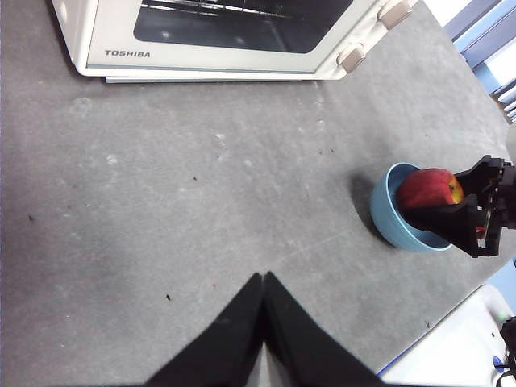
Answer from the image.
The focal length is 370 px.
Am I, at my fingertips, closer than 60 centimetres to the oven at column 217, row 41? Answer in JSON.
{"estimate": true}
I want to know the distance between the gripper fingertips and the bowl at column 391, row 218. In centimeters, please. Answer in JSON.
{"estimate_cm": 33.8}
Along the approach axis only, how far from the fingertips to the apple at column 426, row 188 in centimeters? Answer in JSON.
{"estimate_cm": 31.0}
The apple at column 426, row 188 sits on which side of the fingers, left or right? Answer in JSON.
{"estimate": "right"}
